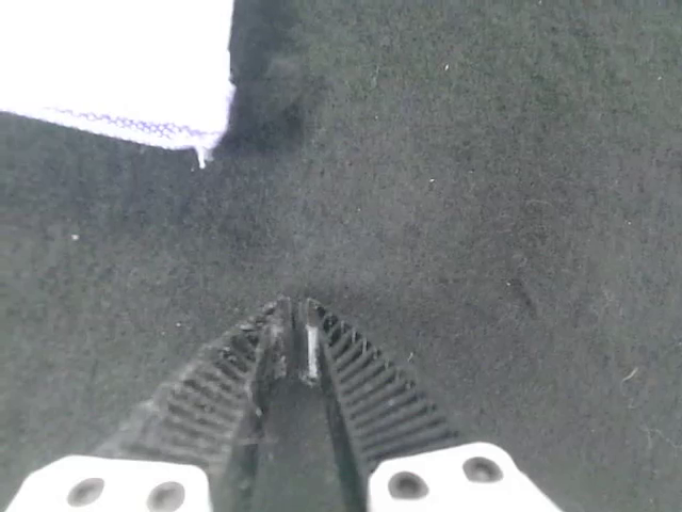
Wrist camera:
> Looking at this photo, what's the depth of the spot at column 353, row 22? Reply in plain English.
Its depth is about 15.1 centimetres.
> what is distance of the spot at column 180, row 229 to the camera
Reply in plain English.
Its depth is about 14.3 centimetres.
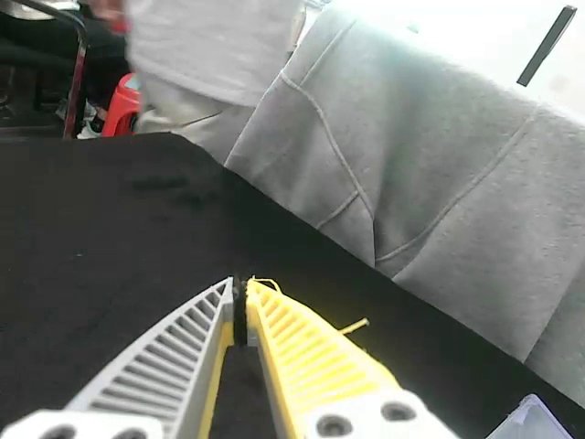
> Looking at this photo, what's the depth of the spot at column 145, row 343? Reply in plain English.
Its depth is about 9.5 centimetres.
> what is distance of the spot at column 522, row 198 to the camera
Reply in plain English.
Its depth is about 44.0 centimetres.
